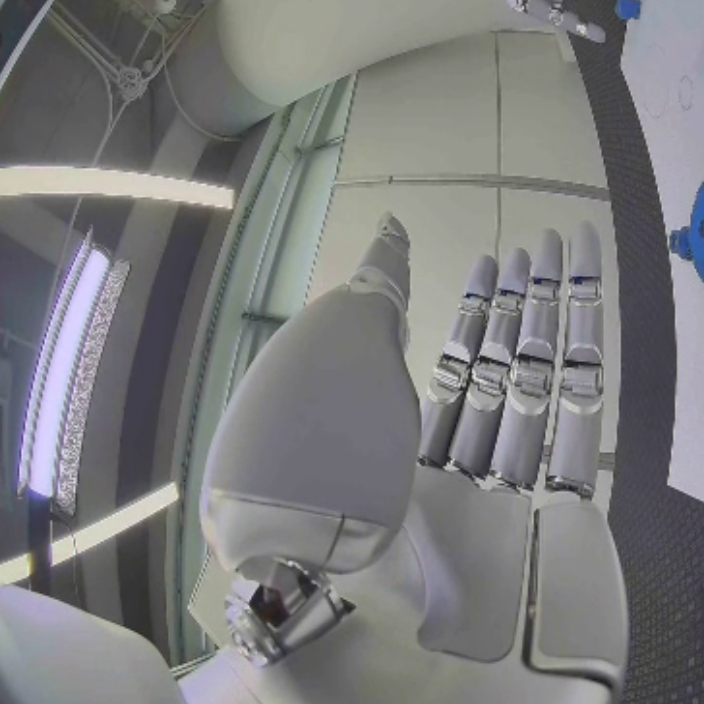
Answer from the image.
How long would a straight line from the surface at (443, 31) to the surface at (254, 91) be? No need to be exact.
Answer: 126 cm
Estimate depth: the surface at (443, 31). No need to be exact.
Answer: 91 cm
Of the two, the surface at (329, 64) and the surface at (254, 91), which is closest to the camera?
Answer: the surface at (329, 64)
